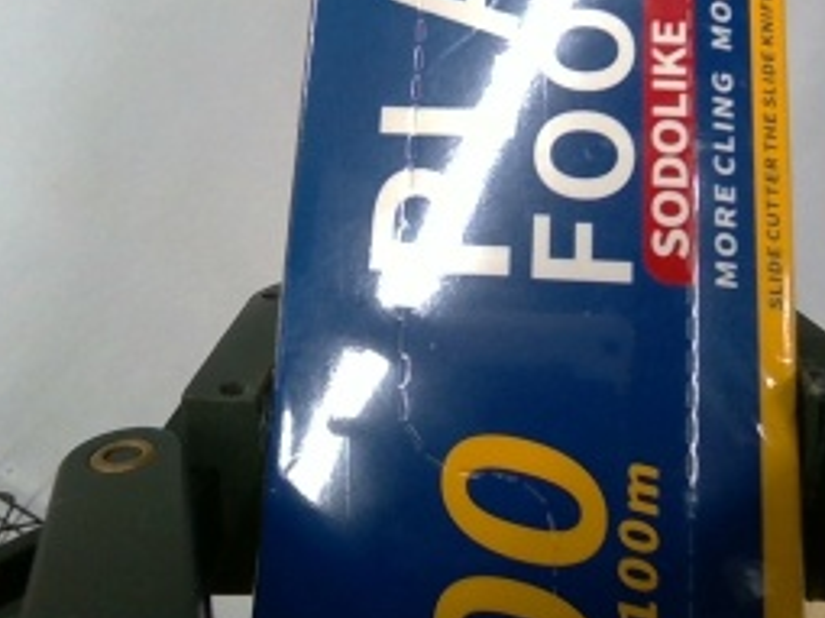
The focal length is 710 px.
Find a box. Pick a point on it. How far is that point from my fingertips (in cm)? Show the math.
Where the fingertips would meet: at (499, 329), depth ~ 11.2 cm
Box: at (528, 548), depth ~ 7.0 cm
Forward = object depth - fingertip depth = 7.0 - 11.2 = -4.2 cm
Right of the fingertips ~ -0.1 cm
Down from the fingertips ~ 2.1 cm
Straight-line distance = sqrt(forward**2 + right**2 + down**2) = sqrt((-4.2)**2 + (-0.1)**2 + 2.1**2) = 4.7 cm
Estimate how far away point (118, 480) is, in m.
0.07
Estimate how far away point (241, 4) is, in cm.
20.6
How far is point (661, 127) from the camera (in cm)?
7.8
